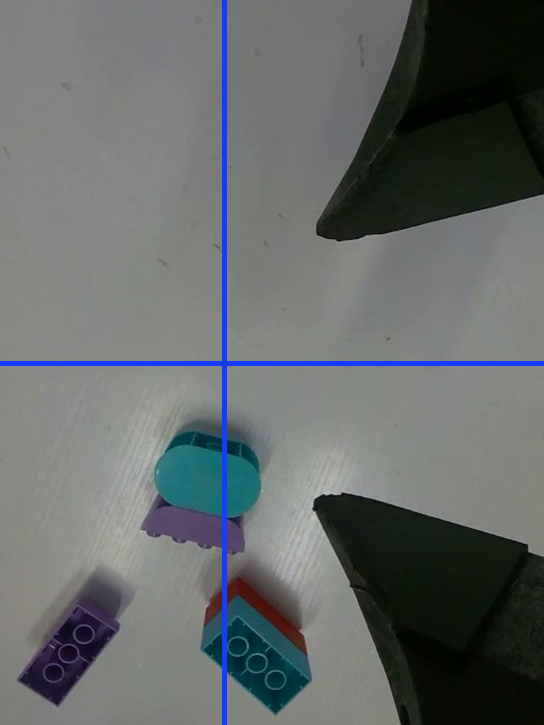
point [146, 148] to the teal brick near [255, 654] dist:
312 mm.
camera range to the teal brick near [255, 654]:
263 mm.
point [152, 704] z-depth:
305 mm.
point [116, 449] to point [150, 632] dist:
130 mm.
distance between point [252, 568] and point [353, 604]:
76 mm.
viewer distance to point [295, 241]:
283 mm.
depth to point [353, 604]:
307 mm.
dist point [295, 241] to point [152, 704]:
329 mm.
